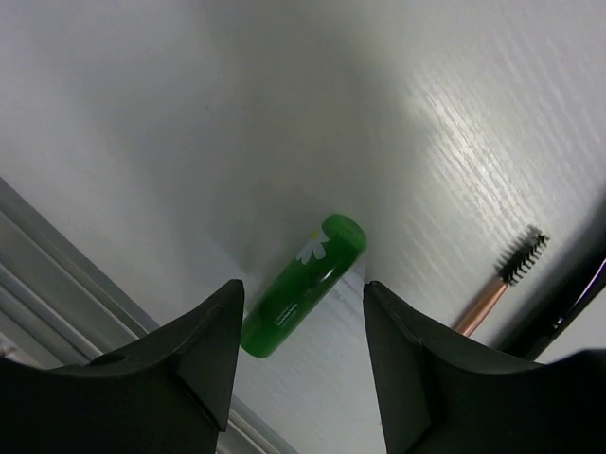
Query: Compared with the green tube @ 317,266, is the spot at 18,323 farther from the camera? Return a boolean.
Result: true
Query: Taking depth into account, what's the distance between the green tube @ 317,266 and the spot at 137,208? Round it.
Result: 8 cm
Query: Seen from the camera, which is farther off, the spot at 137,208 or the spot at 417,113?
Result: the spot at 137,208
Query: Checking: how far is the spot at 170,364 from the spot at 242,353? Round it.
Result: 11 cm
